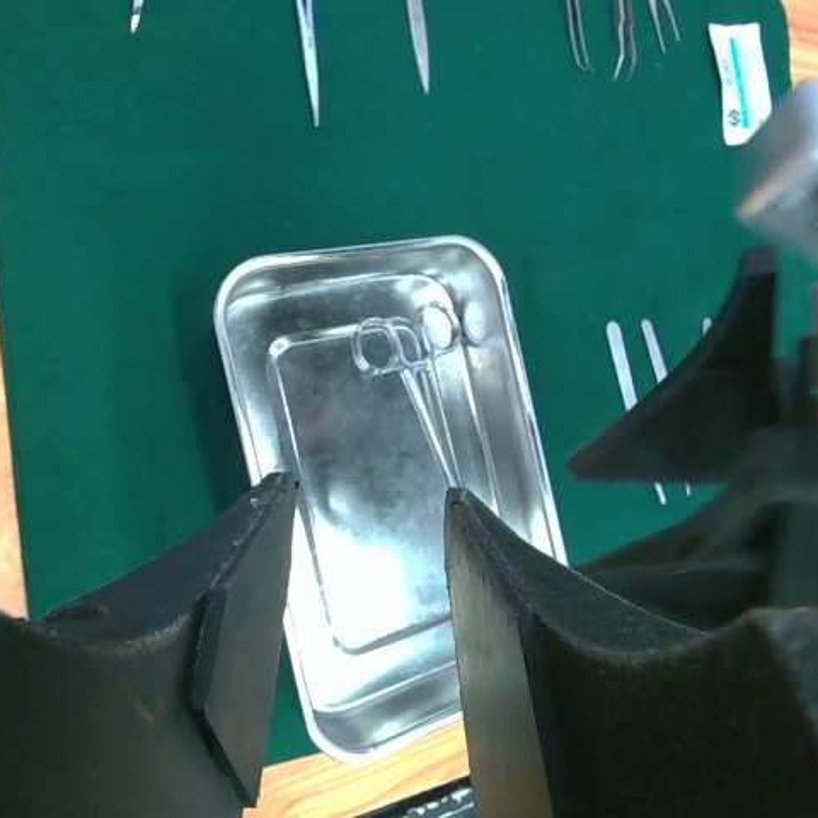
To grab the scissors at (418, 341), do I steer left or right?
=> Right, as far as I can tell.
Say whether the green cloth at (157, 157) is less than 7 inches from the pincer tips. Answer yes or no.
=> no
